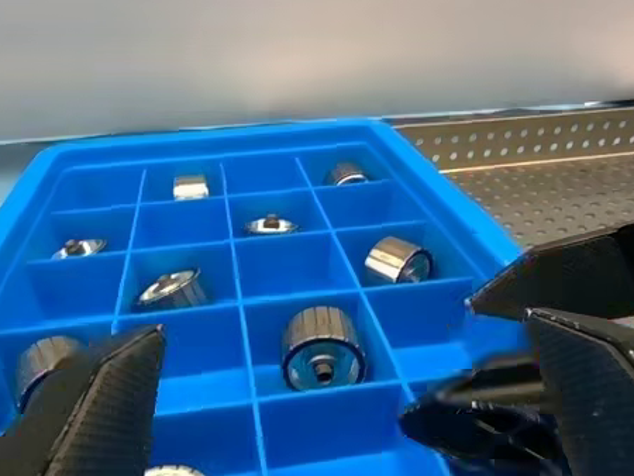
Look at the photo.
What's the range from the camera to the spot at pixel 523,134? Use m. 0.50 m
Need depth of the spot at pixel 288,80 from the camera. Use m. 0.53 m
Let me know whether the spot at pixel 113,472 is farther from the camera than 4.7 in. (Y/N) N
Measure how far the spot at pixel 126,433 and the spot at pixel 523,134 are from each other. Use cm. 48 cm
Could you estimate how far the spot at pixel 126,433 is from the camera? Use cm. 8 cm
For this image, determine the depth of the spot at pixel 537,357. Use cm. 10 cm
